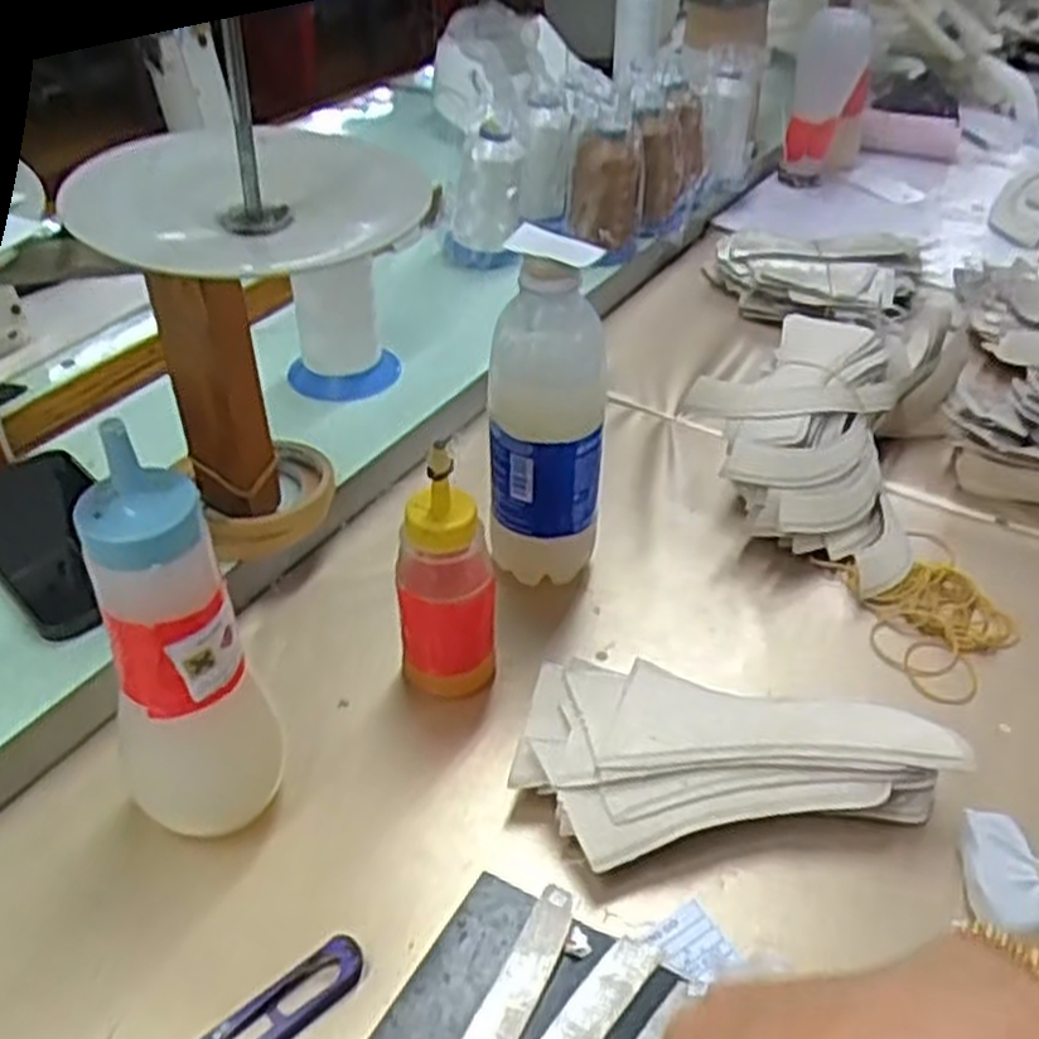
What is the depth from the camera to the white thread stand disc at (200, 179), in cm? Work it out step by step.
Edge pixels: (56, 210), (431, 196)
Physical size across the view ~ 13.5 cm
Size in the image = sqrt((431 - 56)**2 + (210 - 196)**2) = 375 px
Focal length ~ 1010 px
Distance = focal length * physical size / size in the image = 1010 * 13.5 / 375 = 36.4 cm
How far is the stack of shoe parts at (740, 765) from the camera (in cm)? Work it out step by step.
Edge pixels: (511, 765), (972, 765)
Physical size across the view ~ 22.5 cm
Size in the image = 972 - 511 = 461 px
Distance = focal length * physical size / size in the image = 1010 * 22.5 / 461 = 49.3 cm
